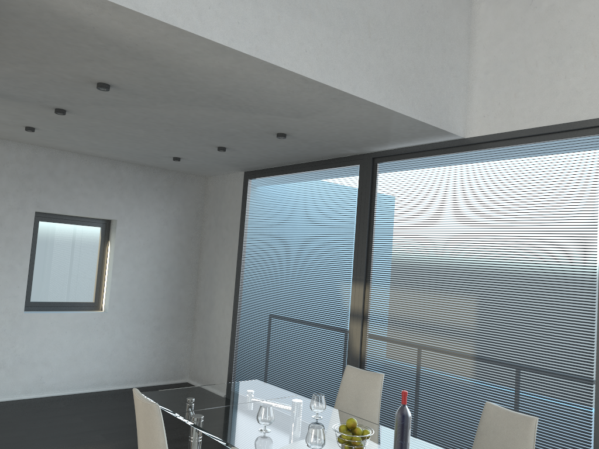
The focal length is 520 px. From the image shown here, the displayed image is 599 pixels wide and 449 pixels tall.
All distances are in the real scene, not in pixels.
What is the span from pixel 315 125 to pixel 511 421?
240cm

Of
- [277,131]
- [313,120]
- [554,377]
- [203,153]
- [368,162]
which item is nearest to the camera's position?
[554,377]

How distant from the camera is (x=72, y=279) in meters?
6.05

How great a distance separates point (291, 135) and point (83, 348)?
3585mm

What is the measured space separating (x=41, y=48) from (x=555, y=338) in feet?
11.6

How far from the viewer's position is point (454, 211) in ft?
13.2

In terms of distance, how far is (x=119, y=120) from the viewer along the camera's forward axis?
426 centimetres

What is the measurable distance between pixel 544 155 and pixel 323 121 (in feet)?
5.10

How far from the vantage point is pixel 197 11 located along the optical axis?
8.19ft

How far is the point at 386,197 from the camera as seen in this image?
181 inches

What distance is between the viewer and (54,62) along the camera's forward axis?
302cm

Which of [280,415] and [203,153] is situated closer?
[280,415]

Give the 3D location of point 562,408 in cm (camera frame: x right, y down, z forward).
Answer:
(166, 116, 327)

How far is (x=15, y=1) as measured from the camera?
229 centimetres

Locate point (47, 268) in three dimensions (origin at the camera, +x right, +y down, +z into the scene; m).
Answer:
(-2.86, 0.49, 5.87)

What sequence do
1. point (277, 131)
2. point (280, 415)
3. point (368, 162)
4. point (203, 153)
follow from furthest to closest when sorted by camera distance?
point (203, 153) → point (368, 162) → point (277, 131) → point (280, 415)

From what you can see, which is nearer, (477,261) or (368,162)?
(477,261)

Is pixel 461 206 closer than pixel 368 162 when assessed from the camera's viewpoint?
Yes

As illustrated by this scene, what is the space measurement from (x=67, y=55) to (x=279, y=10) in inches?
47.7

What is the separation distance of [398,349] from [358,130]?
1839 mm

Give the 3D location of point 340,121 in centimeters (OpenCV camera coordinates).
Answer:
(30, -76, 382)

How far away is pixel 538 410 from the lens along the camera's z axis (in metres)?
3.39

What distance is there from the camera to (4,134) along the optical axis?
515 centimetres
